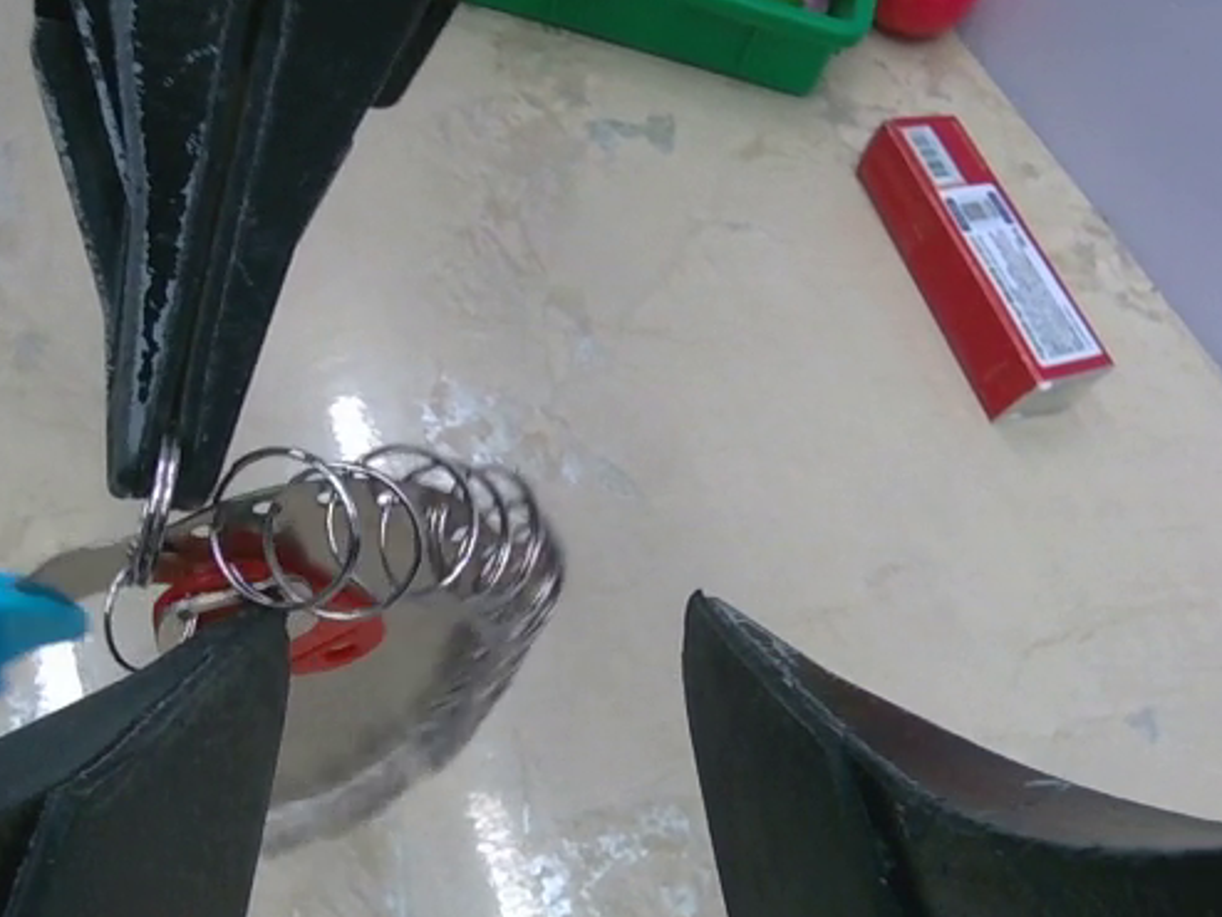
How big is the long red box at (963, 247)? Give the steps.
True span ~ 19.0 cm
Edge pixels: (888, 125), (1062, 408)
Span in the image = sqrt((1062 - 888)**2 + (408 - 125)**2) = 332 px
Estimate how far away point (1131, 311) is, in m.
0.574
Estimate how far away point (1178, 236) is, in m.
0.566
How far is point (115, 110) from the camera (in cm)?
12.8
